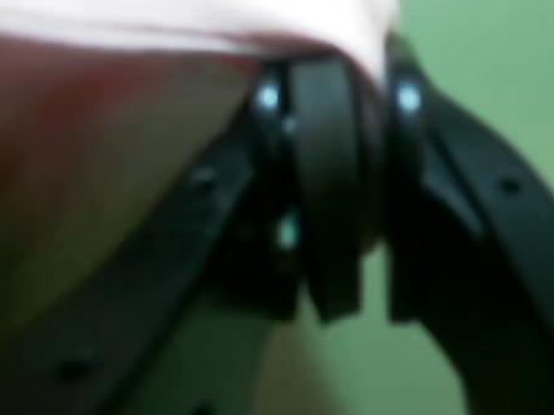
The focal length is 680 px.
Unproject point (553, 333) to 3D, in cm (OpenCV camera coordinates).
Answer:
(2.5, 1.1, 6.0)

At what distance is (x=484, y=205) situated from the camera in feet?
0.25

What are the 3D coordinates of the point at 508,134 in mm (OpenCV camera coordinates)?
(87, -27, 243)

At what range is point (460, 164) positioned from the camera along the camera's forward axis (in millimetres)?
85

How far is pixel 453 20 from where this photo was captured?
24.7cm

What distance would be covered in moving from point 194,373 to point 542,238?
1.56 inches

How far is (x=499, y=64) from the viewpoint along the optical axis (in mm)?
248

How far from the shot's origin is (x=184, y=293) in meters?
0.07

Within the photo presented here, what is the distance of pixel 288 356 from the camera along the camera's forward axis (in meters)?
0.22

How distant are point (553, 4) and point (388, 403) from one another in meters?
0.17

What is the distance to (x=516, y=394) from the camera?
7.1 centimetres

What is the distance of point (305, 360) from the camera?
0.22 meters

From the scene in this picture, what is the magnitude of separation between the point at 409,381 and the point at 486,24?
136mm

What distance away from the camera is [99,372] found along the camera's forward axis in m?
0.06

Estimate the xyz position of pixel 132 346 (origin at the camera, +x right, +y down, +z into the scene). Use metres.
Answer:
(-0.013, 0.012, 0.064)

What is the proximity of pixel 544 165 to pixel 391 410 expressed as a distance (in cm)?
10.5
